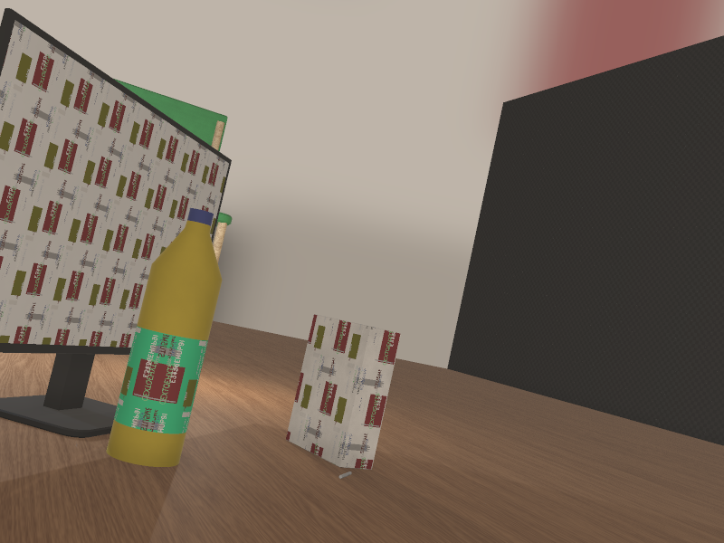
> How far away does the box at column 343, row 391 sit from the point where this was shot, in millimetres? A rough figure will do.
1120 mm
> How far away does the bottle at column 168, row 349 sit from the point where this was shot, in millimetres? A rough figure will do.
856 mm
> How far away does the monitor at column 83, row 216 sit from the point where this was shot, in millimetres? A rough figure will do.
955 mm
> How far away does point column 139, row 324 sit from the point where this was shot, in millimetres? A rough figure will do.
873 mm
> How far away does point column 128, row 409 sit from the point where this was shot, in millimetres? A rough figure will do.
854 mm
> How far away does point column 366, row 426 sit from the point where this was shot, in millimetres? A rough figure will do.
1111 mm
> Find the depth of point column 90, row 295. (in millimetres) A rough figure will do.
1002 mm
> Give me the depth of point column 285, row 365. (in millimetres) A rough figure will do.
2815 mm
